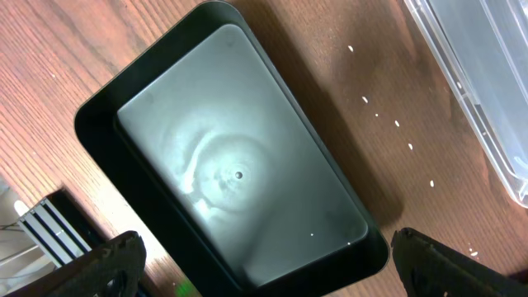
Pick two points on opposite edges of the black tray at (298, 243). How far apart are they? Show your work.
True size ≈ 18.6 cm
Edges: (149, 227), (310, 124)
Apparent size = √((310 − 149)² + (227 − 124)²) = 191 px
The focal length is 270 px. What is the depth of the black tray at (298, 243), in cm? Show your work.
Depth = focal length × true size / apparent size = 270 × 18.6 / 191 = 26.3 cm
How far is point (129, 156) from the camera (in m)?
0.281
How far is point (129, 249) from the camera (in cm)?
8.9
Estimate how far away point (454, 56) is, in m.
0.221
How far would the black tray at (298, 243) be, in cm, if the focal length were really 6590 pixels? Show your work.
Depth = focal length × true size / apparent size = 6590 × 18.6 / 191 = 641.7 cm
